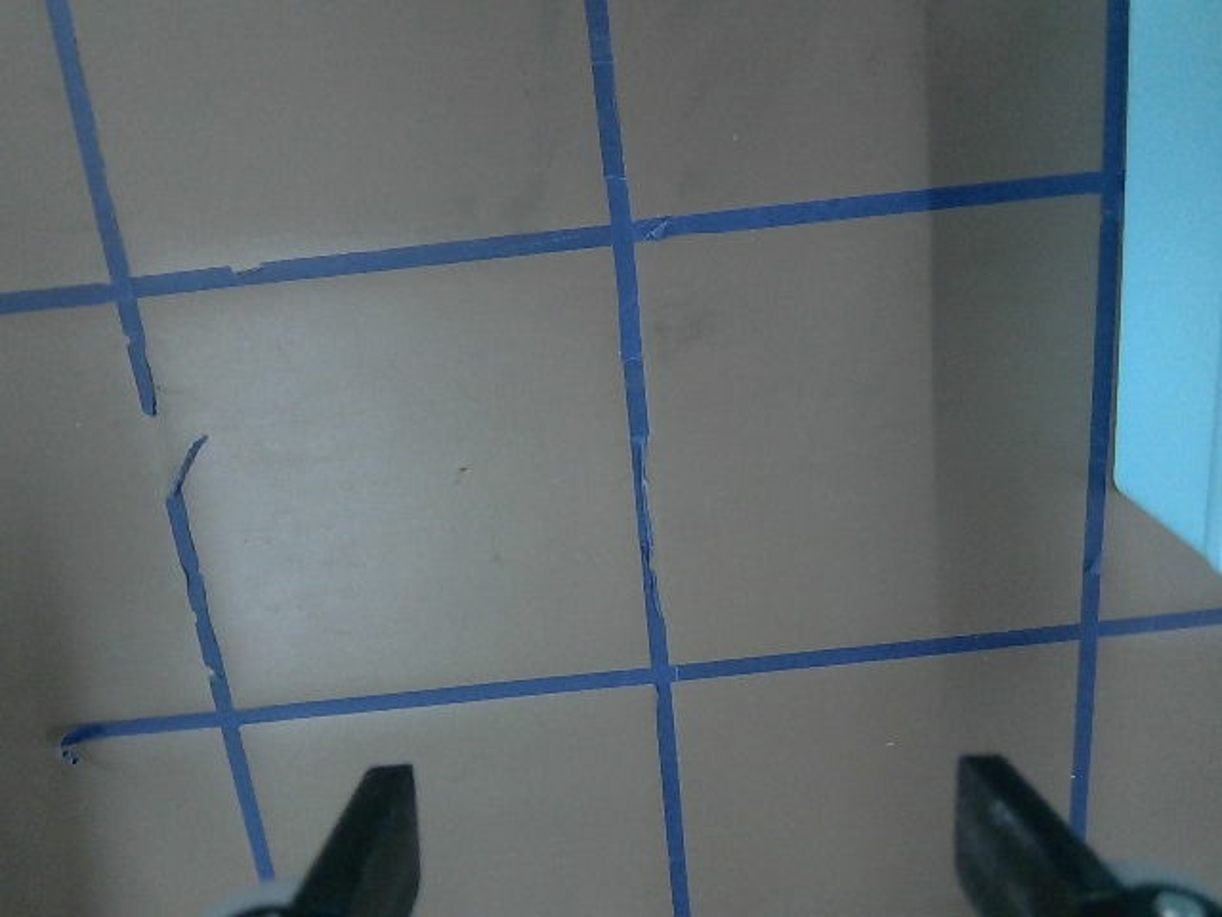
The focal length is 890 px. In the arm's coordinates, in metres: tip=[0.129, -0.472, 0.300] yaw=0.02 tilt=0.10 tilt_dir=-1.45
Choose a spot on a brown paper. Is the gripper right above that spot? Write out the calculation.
Brown paper: at (631, 480)
Going straight down, the gripper lands at: (632, 446)
Error right in the picture ≈ -0.001 m
Error up in the picture ≈ -0.018 m
Picture right, in the arm's axes = (cos(yaw), sin(yaw)) = (cos(0.02), sin(0.02)) = (1.000, 0.020)
Picture up, in the arm's axes = (-sin(yaw), cos(yaw)) = (-0.020, 1.000)
Move = error right * picture right + error up * picture up = -0.001 * (1.000, 0.020) + (-0.018) * (-0.020, 1.000) = (-0.001, -0.018) m
Goal = tip + move = (0.129, -0.472) + (-0.001, -0.018) = (0.128, -0.490) m
Length of the move = sqrt((-0.001)^2 + (-0.018)^2) = 0.018 m
Lined up (within 0.02 m)? 0.018 < 0.02, so yes
